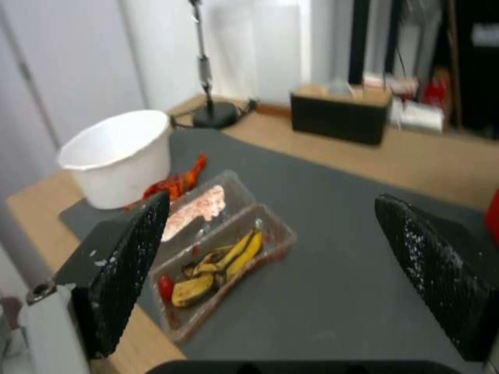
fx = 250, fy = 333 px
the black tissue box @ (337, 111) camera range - 59.6 centimetres
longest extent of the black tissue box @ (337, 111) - 22.9 centimetres
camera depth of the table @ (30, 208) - 58.4 centimetres
